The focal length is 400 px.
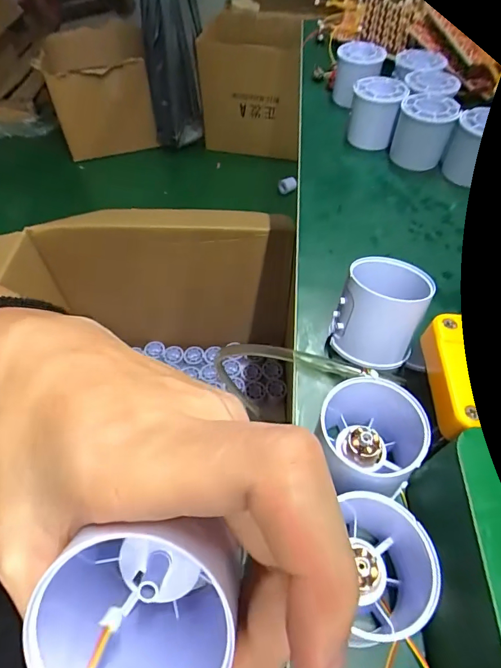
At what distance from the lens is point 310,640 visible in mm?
75

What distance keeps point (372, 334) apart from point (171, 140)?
1917 millimetres

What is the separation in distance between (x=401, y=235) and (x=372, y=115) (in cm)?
15.3

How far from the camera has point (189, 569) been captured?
0.13 meters

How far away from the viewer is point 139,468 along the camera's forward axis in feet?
0.30

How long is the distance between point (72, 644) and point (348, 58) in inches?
21.95

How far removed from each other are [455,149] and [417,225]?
10.6cm

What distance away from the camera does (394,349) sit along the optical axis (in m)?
0.24

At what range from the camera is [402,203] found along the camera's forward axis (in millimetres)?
375

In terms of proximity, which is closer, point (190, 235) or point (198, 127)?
point (190, 235)

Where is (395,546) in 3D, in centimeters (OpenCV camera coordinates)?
(6.9, 10.1, 18.8)

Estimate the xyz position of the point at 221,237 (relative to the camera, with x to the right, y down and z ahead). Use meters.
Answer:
(-0.060, -0.201, 0.826)

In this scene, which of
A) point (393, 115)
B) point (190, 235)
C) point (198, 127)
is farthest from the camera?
point (198, 127)

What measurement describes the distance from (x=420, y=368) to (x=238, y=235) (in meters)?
0.63

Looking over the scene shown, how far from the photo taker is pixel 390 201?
37.8cm

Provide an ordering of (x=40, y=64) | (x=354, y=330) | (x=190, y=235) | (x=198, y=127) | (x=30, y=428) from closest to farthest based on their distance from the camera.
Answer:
1. (x=30, y=428)
2. (x=354, y=330)
3. (x=190, y=235)
4. (x=40, y=64)
5. (x=198, y=127)

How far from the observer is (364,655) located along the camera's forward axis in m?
0.18

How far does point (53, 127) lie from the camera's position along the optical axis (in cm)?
205.7

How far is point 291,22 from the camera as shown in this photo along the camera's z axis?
176.2cm

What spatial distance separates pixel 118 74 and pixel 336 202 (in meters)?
1.70

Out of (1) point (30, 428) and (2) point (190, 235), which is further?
(2) point (190, 235)

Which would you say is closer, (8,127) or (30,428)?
(30,428)

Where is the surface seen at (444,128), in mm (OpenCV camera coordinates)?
(186, -197, 378)
